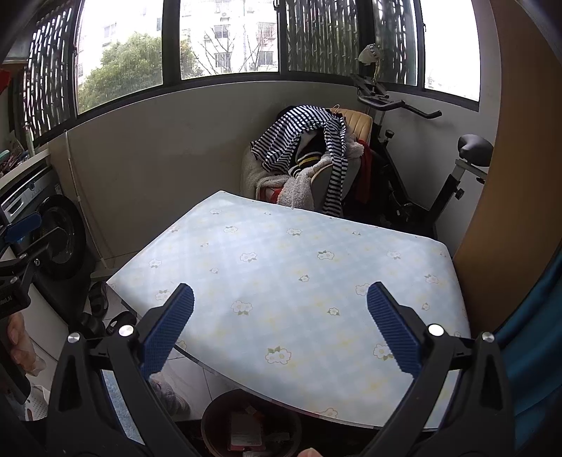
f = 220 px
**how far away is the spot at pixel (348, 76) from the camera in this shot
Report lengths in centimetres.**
135.8 cm

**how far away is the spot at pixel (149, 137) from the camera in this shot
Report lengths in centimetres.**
98.9 cm

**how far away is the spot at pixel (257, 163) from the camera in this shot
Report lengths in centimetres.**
112.1 cm

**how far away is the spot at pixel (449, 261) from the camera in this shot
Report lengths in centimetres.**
51.8 cm

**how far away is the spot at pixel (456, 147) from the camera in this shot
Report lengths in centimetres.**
82.4 cm

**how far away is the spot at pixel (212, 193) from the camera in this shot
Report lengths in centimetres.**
132.8 cm

